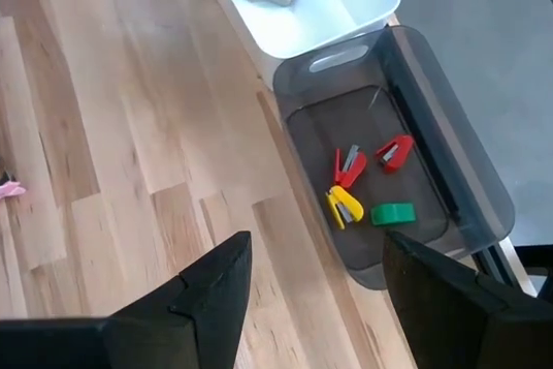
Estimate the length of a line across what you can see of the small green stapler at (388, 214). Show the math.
Physical size: about 4.0 cm
Endpoints: (370, 214), (415, 214)
Apparent size = 415 - 370 = 45 px
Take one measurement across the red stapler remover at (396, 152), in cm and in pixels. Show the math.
Physical size: about 3.7 cm
Endpoints: (383, 163), (413, 140)
Apparent size = sqrt((413 - 383)^2 + (163 - 140)^2) = 38 px
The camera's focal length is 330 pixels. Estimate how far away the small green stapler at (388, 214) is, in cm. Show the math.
Distance = focal length * physical size / apparent size = 330 * 4.0 / 45 = 29.3 cm
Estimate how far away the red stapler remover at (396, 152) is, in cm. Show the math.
Distance = focal length * physical size / apparent size = 330 * 3.7 / 38 = 32.1 cm
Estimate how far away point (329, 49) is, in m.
0.283
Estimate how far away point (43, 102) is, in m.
0.344
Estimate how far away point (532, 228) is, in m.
1.183
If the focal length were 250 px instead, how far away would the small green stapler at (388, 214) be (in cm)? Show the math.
Distance = focal length * physical size / apparent size = 250 * 4.0 / 45 = 22.2 cm
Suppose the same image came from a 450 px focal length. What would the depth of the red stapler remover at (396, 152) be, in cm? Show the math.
Distance = focal length * physical size / apparent size = 450 * 3.7 / 38 = 43.8 cm
